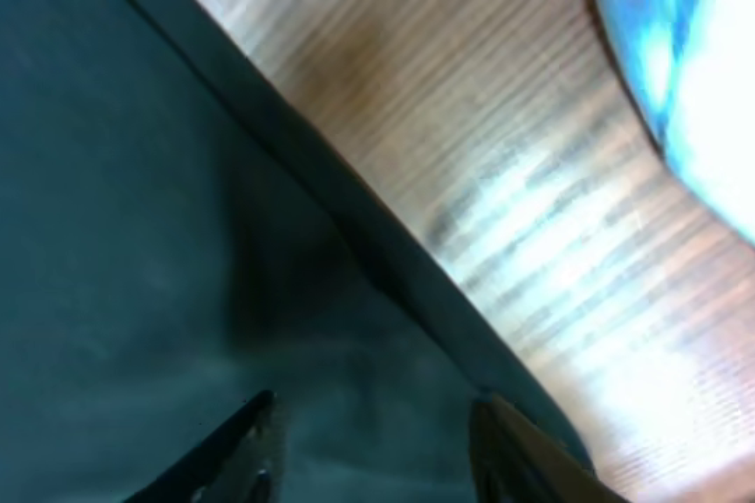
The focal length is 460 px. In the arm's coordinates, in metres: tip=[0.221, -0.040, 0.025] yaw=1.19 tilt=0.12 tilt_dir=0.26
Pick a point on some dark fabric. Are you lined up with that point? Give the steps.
Dark fabric: pixel (179, 271)
Where the gripper would land: (367, 305)
Error right in the picture: about -0.051 m
Error up in the picture: about 0.011 m
Picture right, in the arm's axes = (cos(yaw), sin(yaw)) = (cos(1.19), sin(1.19)) = (0.372, 0.928)
Picture up, in the arm's axes = (-sin(yaw), cos(yaw)) = (-0.928, 0.372)
Move = error right * picture right + error up * picture up = -0.051 * (0.372, 0.928) + 0.011 * (-0.928, 0.372) = (-0.029, -0.043) m
New position = tip + move = (0.221, -0.040) + (-0.029, -0.043) = (0.192, -0.083) m
Distance to move = sqrt((-0.029)^2 + (-0.043)^2) = 0.052 m
Lined up (within 0.02 m)? 0.052 >= 0.02, so no
